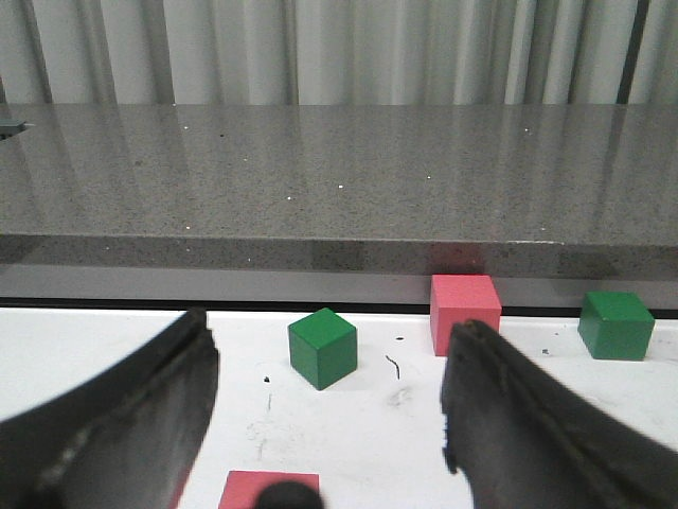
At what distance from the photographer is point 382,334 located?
557 mm

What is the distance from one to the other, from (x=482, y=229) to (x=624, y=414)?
216 millimetres

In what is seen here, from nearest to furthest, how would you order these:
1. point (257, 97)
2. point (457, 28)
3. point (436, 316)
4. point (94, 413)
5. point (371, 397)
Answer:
point (94, 413) < point (371, 397) < point (436, 316) < point (457, 28) < point (257, 97)

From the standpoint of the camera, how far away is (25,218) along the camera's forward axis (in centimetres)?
61.1

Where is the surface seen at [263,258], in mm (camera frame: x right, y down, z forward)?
(-84, 30, 572)

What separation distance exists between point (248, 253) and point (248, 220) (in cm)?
4.9

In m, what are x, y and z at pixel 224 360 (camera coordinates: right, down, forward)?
(-0.117, 0.130, 0.527)

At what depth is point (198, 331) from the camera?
0.102 metres

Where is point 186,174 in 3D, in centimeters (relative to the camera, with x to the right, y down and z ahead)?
(-21.7, -8.0, 74.0)

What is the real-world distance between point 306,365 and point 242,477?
160 mm

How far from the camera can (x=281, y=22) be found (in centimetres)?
110.4

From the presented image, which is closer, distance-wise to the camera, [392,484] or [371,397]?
[392,484]

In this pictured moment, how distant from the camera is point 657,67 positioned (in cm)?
107.5

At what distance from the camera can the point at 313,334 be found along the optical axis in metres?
0.481

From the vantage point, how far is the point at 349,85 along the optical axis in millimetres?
1145

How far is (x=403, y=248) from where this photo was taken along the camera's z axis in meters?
0.554

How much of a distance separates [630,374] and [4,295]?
2.249ft

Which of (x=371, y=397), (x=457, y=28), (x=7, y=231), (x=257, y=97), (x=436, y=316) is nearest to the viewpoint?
(x=371, y=397)

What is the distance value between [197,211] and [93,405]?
570 mm

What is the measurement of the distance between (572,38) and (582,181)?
1.694 ft

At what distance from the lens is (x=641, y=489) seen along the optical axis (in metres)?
0.061

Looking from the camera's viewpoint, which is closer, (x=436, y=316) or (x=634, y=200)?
(x=436, y=316)

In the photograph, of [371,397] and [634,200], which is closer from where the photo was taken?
[371,397]
